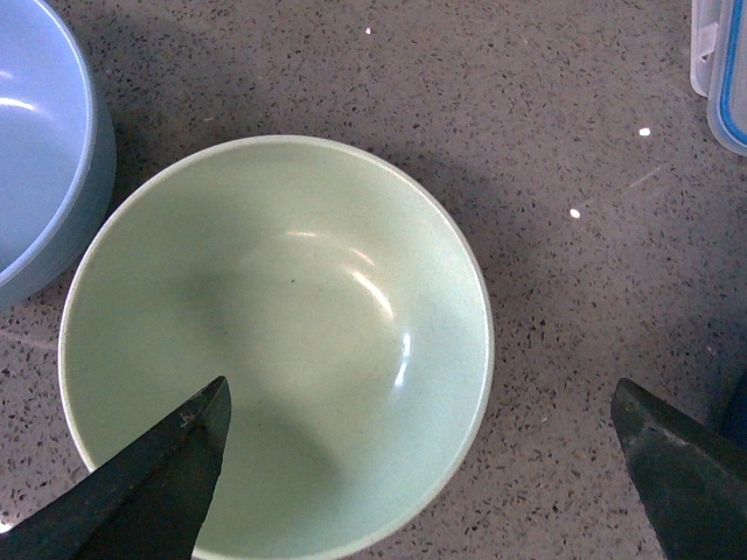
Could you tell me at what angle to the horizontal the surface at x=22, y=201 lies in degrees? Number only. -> 2
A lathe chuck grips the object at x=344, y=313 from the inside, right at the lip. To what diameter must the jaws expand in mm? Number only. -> 124
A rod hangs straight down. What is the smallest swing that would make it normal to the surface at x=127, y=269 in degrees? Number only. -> 70
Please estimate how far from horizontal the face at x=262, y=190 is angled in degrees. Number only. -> 73
